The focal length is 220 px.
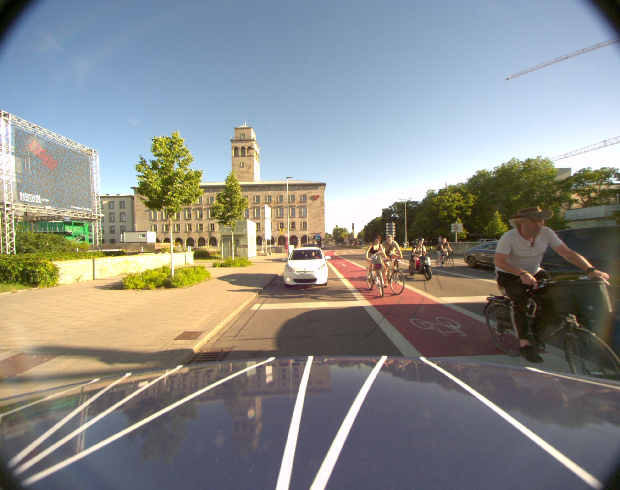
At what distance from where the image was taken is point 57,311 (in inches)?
216

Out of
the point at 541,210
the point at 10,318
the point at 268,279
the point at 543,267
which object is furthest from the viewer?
the point at 541,210

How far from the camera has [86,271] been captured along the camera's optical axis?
9.21 meters

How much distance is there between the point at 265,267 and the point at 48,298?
1037 centimetres

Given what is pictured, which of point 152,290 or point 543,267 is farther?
point 152,290

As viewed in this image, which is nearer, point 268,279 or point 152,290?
point 152,290

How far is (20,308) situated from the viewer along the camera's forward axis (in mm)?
5650

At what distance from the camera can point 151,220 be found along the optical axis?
221 feet

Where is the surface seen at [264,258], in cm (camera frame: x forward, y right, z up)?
(2505, -541, -126)

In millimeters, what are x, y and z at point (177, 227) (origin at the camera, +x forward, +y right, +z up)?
(67841, -41552, 6245)

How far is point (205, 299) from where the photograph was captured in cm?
665

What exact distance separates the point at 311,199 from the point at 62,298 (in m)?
63.2

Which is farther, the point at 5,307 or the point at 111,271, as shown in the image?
the point at 111,271

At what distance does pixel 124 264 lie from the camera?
11.1 metres

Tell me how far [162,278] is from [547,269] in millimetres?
9627

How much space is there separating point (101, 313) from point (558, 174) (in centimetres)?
10849

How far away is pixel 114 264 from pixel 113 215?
82382 mm

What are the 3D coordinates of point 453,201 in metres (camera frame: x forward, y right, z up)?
(63.19, 41.22, 13.30)

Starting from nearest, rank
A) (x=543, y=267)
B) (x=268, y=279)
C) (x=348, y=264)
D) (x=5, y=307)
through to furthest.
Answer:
1. (x=543, y=267)
2. (x=5, y=307)
3. (x=268, y=279)
4. (x=348, y=264)

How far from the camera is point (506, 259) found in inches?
100.0

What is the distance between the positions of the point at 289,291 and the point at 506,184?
82294mm

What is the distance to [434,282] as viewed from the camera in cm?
834

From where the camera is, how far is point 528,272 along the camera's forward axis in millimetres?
2471
